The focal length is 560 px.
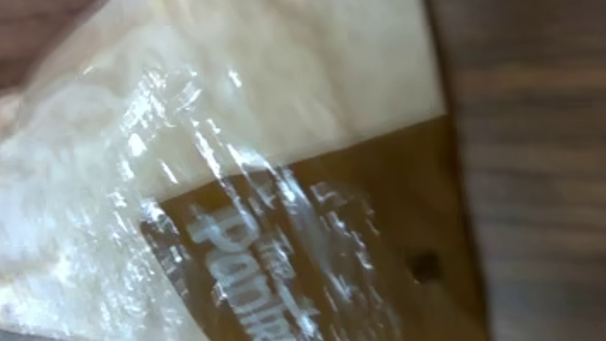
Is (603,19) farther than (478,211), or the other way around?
(478,211)

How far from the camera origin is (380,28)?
10.6 cm

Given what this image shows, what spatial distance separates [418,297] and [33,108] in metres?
0.09

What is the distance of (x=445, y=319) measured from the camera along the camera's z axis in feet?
0.43

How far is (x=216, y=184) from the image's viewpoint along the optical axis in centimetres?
11.3

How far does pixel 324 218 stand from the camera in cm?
11.6

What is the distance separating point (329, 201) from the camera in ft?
0.38

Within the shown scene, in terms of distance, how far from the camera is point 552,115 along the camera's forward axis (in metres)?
0.12

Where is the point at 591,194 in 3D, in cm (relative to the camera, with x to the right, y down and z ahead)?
(6.5, 0.5, 12.0)

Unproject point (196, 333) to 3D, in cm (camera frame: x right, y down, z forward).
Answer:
(-2.5, 3.8, 12.9)

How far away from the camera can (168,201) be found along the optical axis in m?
0.11

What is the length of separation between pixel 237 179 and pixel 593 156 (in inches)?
3.00

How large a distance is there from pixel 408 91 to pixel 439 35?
1.6cm

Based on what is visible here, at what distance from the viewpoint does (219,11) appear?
0.10m

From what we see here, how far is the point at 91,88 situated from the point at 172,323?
54 millimetres

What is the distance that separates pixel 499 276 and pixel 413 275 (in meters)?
0.03

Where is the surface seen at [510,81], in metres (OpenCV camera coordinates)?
(0.044, -0.019, 0.116)

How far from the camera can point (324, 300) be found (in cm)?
12.6

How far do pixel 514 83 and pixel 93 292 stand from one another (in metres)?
0.10

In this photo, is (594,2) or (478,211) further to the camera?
(478,211)
